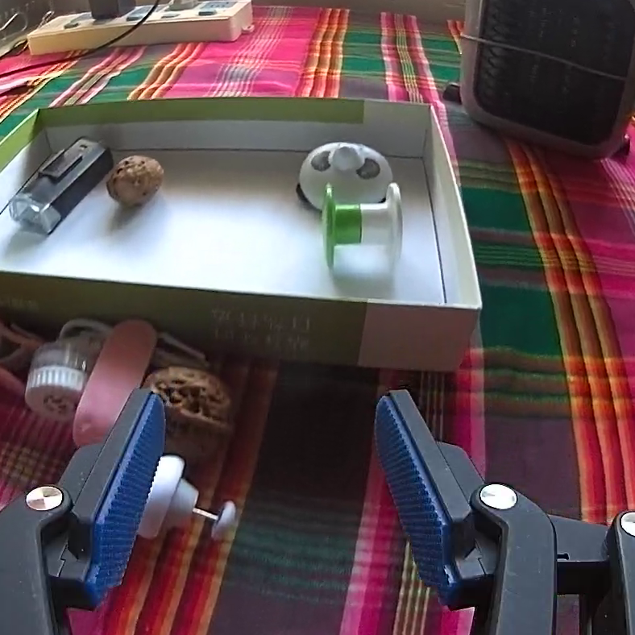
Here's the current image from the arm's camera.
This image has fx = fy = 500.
Is the walnut's width under 1.3 cm? -> no
Which of the small heater or the shallow green-and-white box is the shorter distance from the camera? -> the shallow green-and-white box
which of the grey flashlight and the green-and-white spool does the camera see from farther away -> the grey flashlight
Please identify which of the white round gadget and the white knob is nearest the camera. -> the white knob
Now find how far the white knob near x=168, y=494 is from the small heater near x=554, y=46. No need to be exact. -> about 29 cm
